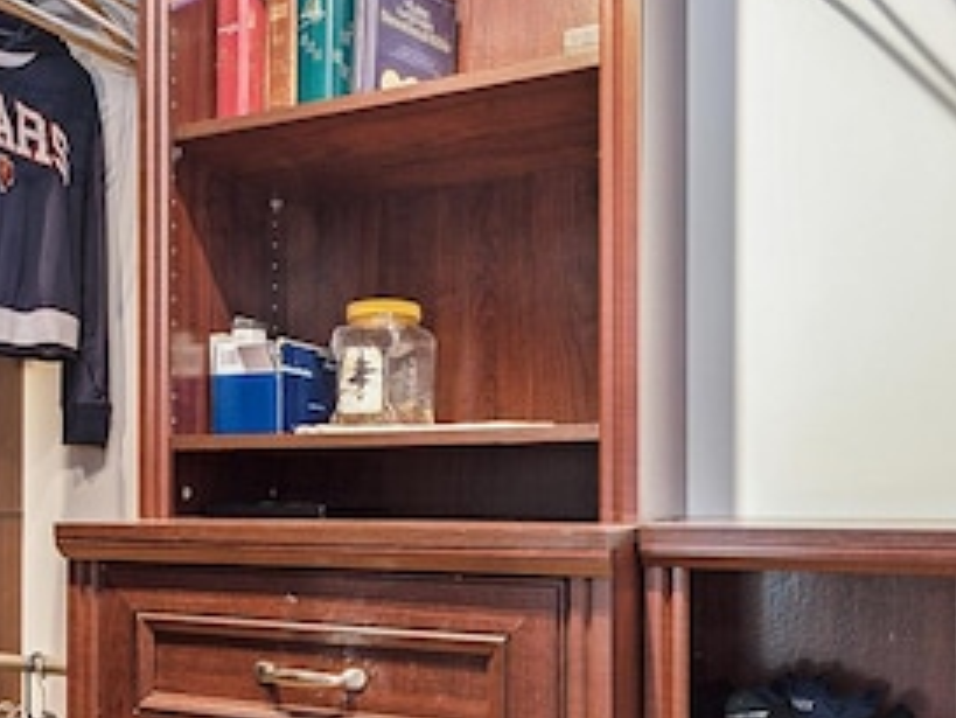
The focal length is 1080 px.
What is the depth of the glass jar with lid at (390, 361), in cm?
138.7
